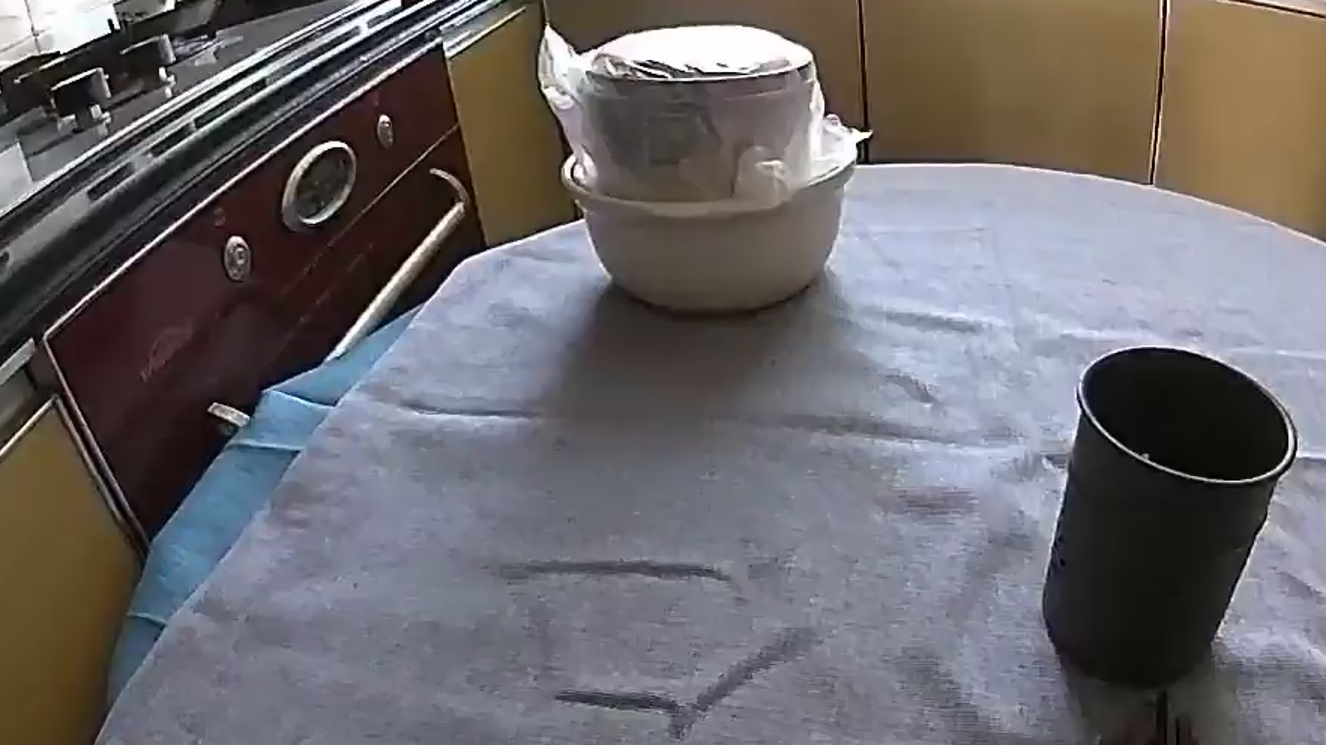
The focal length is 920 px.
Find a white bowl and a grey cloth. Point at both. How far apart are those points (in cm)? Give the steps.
White bowl: at (715, 260), depth ≈ 50.9 cm
Grey cloth: at (623, 681), depth ≈ 34.5 cm
Gap across the image ≈ 21.2 cm
Depth gap = 50.9 − 34.5 = 16.4 cm
Straight-line distance = √(gap across the image² + depth gap²) = √(21.2² + 16.4²) = 26.8 cm
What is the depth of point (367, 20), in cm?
71.8
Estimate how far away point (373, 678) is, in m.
0.362
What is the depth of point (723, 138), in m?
0.470
